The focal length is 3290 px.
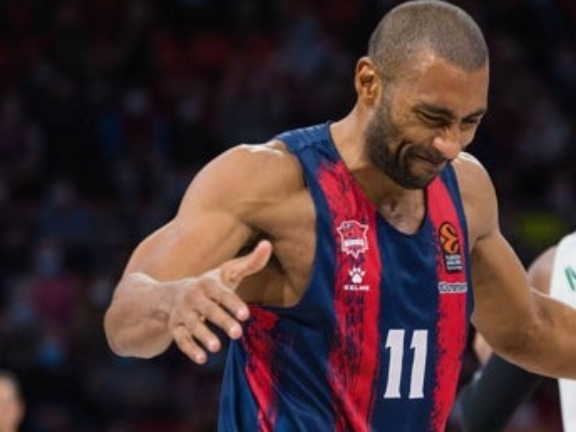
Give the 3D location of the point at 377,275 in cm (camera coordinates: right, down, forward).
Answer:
(20, 13, 726)

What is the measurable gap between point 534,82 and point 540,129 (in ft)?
4.08

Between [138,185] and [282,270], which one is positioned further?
[138,185]

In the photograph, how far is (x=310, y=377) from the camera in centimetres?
715

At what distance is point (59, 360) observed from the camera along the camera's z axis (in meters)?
26.3

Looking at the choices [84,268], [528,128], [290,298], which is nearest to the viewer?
[290,298]

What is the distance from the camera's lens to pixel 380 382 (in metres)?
7.28

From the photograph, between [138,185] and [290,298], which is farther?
[138,185]

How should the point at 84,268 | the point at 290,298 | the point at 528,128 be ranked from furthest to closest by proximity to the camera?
the point at 528,128 > the point at 84,268 > the point at 290,298

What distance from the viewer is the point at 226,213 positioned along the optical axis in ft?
22.7

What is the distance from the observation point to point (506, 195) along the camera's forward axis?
103 ft

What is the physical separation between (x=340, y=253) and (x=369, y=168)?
313 mm

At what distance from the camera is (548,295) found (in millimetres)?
8866

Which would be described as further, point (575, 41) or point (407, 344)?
point (575, 41)

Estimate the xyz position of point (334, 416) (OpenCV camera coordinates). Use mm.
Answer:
(101, 438, 7192)

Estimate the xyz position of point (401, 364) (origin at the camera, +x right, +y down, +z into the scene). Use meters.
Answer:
(0.25, 0.33, 7.33)

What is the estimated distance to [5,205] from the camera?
93.2 feet

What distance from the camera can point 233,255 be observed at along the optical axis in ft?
22.7

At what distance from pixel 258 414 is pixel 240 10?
86.0 feet

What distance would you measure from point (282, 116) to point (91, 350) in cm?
511

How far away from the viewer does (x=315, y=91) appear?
106 ft

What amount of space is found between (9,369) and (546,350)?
17.7m

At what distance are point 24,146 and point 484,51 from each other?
22.3 metres
